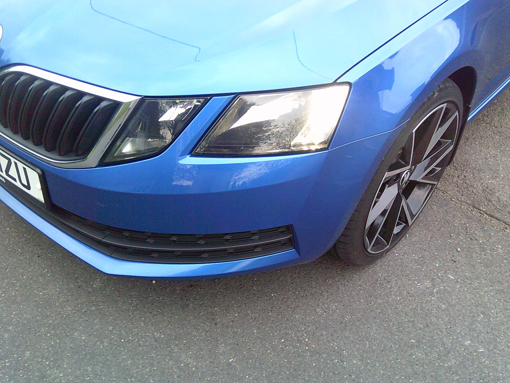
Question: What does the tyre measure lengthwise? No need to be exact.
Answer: 0.6 metres

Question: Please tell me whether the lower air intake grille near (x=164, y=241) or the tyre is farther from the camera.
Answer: the tyre

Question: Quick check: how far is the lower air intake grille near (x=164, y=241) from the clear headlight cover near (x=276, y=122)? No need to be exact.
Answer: 0.4 metres

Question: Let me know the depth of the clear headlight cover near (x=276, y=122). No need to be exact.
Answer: 1.6 metres

